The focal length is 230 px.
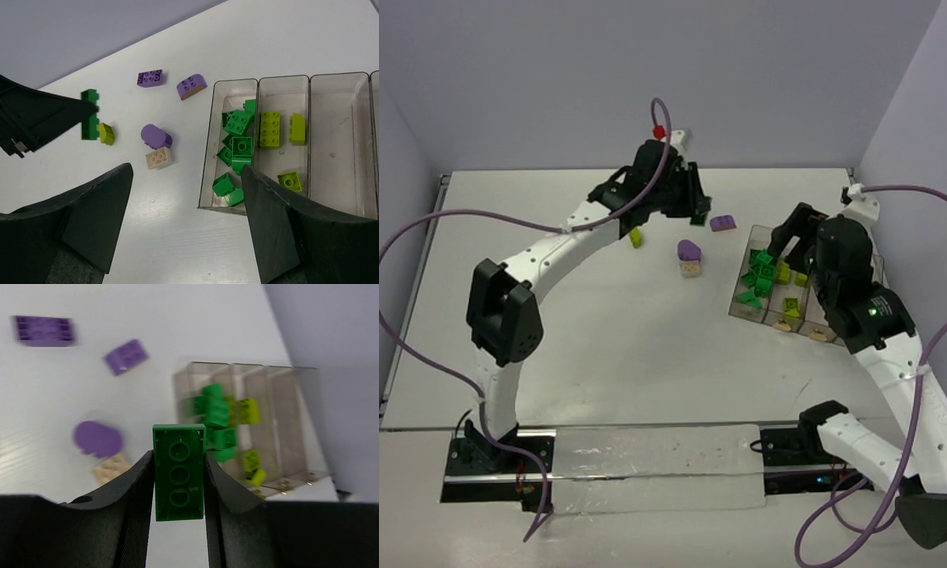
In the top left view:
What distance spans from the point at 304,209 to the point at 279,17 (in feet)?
1.68

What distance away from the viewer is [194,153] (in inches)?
18.20

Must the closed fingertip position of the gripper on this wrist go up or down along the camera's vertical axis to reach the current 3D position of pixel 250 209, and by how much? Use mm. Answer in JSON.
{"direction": "down", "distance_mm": 19}

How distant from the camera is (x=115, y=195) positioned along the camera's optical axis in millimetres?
121

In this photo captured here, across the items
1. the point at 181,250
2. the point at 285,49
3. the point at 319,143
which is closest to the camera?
the point at 319,143

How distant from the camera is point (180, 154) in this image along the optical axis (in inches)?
18.63

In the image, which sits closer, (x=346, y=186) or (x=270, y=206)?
(x=270, y=206)

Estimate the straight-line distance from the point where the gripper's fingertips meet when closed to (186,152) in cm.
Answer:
32.1

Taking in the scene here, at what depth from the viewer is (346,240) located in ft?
0.16

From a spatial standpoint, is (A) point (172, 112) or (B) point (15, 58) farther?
(B) point (15, 58)

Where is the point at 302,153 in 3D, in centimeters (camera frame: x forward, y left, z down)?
(39.1, -18.2, 2.2)

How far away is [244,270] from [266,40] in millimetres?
435

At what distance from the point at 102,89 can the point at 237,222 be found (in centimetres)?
47.1

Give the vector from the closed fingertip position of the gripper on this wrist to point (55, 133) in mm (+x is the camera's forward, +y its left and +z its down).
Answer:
(93, 140, -26)

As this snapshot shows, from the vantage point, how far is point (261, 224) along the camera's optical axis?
10.5cm

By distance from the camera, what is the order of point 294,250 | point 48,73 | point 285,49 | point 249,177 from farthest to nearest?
1. point 48,73
2. point 285,49
3. point 249,177
4. point 294,250

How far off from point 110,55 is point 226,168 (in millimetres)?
467

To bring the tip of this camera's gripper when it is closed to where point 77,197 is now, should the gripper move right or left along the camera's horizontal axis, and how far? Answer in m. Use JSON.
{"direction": "left", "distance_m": 0.040}

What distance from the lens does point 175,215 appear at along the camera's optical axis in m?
0.44

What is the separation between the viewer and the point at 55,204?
83mm

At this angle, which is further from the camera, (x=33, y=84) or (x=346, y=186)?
(x=33, y=84)

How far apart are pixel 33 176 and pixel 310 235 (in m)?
0.72

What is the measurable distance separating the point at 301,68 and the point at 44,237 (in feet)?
1.54

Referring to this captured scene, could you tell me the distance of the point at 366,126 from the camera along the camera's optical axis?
35.2 centimetres

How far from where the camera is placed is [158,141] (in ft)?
1.53

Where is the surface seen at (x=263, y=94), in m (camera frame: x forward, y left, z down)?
(0.438, -0.131, -0.086)

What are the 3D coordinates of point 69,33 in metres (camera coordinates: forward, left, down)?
(0.562, 0.304, -0.262)
